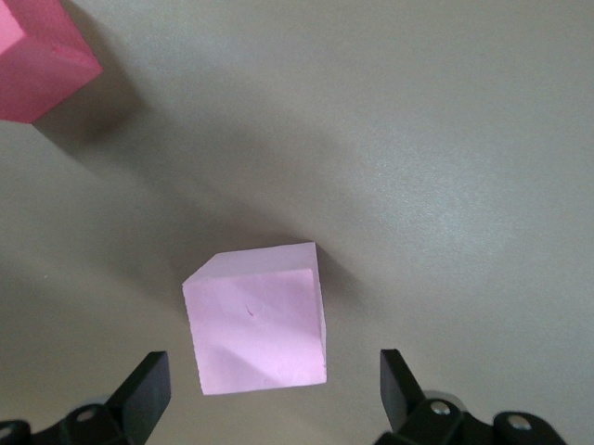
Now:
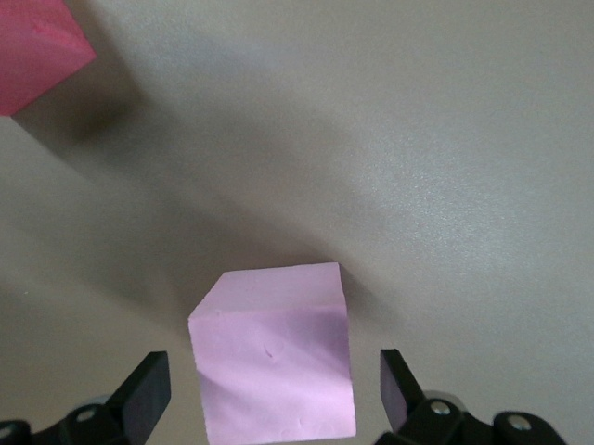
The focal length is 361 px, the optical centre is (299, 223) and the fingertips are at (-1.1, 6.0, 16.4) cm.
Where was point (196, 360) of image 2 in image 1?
[190, 319]
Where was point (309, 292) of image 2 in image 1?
[285, 263]
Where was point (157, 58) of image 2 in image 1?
[154, 70]
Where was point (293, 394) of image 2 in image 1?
[272, 347]
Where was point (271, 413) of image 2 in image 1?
[254, 365]
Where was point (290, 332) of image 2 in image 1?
[267, 294]
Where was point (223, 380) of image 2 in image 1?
[213, 336]
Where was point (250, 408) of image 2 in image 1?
[236, 360]
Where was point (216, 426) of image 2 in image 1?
[209, 376]
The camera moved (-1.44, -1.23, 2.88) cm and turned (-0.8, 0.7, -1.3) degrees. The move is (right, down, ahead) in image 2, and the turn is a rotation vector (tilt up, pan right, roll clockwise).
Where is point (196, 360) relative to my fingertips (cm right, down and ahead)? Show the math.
In image 1: (190, 319)
Lens distortion: small
With the camera's turn undone = (190, 319) rotated by (0.8, -0.7, 1.3) degrees = (183, 311)
Shift in y = 311 - 360 = -49 px
Pixels from centre = 311 - 223 = 88 px
Depth = (focal length × move down - pixels from centre × move ahead) / shift = (361 × (-1.23) - 88 × 2.88) / (-49) = (-444.03 - 253.44) / (-49) = -697.47 / (-49) = 14.2 cm
Right of the camera = (x - centre x) × depth / focal length = (196 - 299) × 14.2 / 361 = -4.1 cm
Down from the camera = (y - centre y) × depth / focal length = (360 - 223) × 14.2 / 361 = 5.4 cm
From the fingertips = (right, down, depth) - fingertips = (-4.1, 5.4, 14.2) - (-1.1, 6.0, 16.4) = (-3.0, -0.6, -2.2) cm
Between the fingers? maybe
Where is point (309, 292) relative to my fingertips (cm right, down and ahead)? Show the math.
In image 1: (285, 263)
Lens distortion: small
With the camera's turn undone = (285, 263) rotated by (0.8, -0.7, 1.3) degrees = (280, 258)
Shift in y = 258 - 292 = -34 px
Pixels from centre = 258 - 223 = 35 px
Depth = (focal length × move down - pixels from centre × move ahead) / shift = (361 × (-1.23) - 35 × 2.88) / (-34) = (-444.03 - 100.8) / (-34) = -544.83 / (-34) = 16.0 cm
Right of the camera = (x - centre x) × depth / focal length = (309 - 299) × 16.0 / 361 = 0.4 cm
Down from the camera = (y - centre y) × depth / focal length = (292 - 223) × 16.0 / 361 = 3.1 cm
From the fingertips = (right, down, depth) - fingertips = (0.4, 3.1, 16.0) - (-1.1, 6.0, 16.4) = (1.5, -2.9, -0.4) cm
Between the fingers? no
